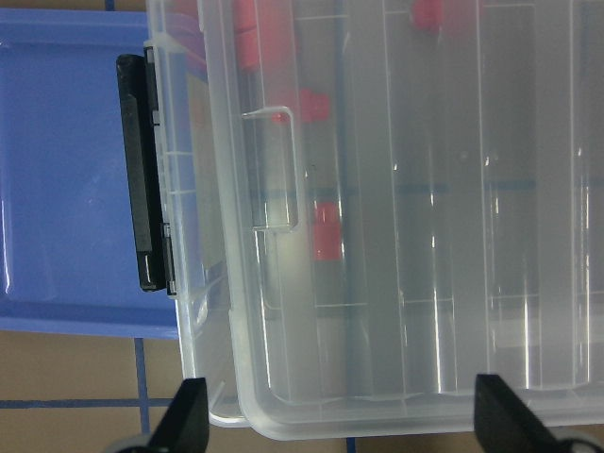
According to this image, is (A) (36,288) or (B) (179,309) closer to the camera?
(B) (179,309)

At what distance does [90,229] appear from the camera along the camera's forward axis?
0.48 metres

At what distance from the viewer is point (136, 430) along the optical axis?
0.51 meters

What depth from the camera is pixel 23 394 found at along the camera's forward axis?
0.51 metres

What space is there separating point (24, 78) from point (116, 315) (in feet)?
0.89

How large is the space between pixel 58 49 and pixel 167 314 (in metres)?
0.30

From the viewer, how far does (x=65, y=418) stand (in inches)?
20.14

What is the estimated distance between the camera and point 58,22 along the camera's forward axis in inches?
17.52

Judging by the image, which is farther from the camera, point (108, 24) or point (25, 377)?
point (25, 377)

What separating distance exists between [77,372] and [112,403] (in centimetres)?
5.4

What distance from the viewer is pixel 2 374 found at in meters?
0.51

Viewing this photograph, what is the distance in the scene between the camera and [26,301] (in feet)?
1.61

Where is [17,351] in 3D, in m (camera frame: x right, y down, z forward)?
(-0.330, 0.142, 0.502)

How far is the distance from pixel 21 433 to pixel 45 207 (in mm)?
274

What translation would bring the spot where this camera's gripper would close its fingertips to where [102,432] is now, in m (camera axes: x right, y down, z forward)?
(-0.250, 0.183, 0.352)

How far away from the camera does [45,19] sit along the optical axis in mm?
445

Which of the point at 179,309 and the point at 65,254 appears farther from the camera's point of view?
the point at 65,254

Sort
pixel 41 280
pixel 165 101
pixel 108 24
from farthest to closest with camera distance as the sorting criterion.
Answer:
1. pixel 41 280
2. pixel 108 24
3. pixel 165 101

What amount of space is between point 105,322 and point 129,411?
0.384 ft

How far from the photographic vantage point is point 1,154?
47.2 centimetres

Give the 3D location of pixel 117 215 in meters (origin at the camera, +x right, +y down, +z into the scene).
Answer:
(-0.204, -0.014, 0.477)

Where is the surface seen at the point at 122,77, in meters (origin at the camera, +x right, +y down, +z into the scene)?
(-0.132, -0.109, 0.316)

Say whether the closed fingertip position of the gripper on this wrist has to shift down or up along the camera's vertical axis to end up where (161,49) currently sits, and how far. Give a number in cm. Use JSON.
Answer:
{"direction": "up", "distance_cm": 17.6}

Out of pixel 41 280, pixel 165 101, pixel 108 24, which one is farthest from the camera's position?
pixel 41 280

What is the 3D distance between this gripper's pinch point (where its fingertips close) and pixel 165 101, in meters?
0.22

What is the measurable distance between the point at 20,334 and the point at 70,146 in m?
0.22

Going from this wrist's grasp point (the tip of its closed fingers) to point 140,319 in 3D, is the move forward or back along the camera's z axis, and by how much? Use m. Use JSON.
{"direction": "forward", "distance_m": 0.316}
